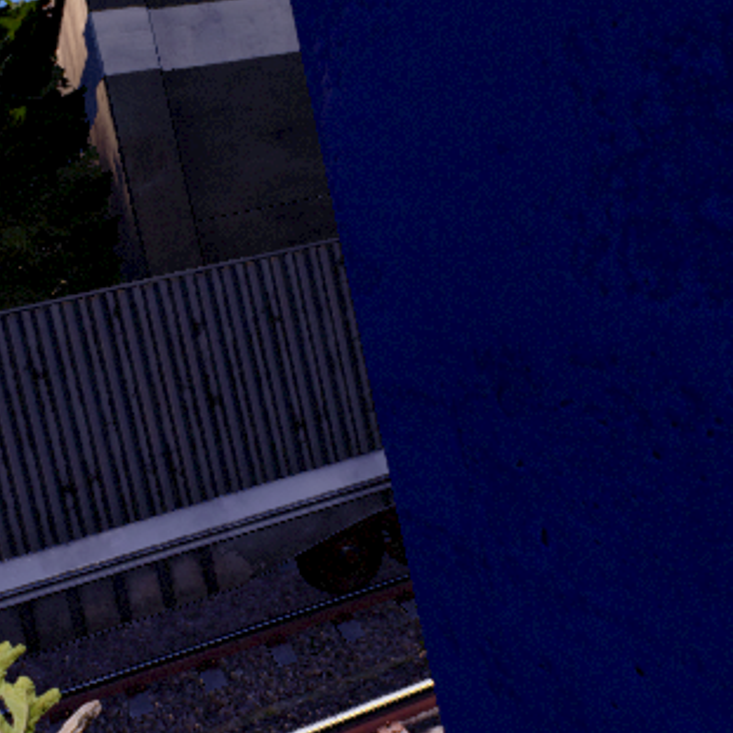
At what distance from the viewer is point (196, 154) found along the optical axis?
39.8ft

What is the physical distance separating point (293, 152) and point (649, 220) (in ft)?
41.8

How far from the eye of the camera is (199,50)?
1204 centimetres

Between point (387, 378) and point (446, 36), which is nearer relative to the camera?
point (446, 36)

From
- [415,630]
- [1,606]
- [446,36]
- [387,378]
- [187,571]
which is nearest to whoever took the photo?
[446,36]

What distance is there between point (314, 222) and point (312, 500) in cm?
644

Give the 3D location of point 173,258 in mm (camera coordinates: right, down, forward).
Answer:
(-3185, -1784, 11860)

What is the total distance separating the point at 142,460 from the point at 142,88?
688 centimetres

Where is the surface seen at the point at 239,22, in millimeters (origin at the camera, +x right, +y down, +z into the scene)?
(-2189, -5879, 12323)

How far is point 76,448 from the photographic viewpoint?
283 inches

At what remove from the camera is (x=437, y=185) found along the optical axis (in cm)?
108

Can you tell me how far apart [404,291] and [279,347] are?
22.5ft

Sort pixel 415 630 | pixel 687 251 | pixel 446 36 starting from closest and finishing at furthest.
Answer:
pixel 687 251 → pixel 446 36 → pixel 415 630

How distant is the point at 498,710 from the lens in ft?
4.37

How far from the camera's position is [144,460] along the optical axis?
7.48 metres

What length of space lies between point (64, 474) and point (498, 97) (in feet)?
23.3

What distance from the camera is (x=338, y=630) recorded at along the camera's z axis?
331 inches

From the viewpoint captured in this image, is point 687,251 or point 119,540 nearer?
point 687,251

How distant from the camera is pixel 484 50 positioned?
924 mm

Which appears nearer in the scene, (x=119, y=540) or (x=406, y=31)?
(x=406, y=31)

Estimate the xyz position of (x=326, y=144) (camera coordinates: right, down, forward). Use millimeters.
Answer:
(-79, -401, 1346)

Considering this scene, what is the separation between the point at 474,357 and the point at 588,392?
21cm

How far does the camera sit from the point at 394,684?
7455mm
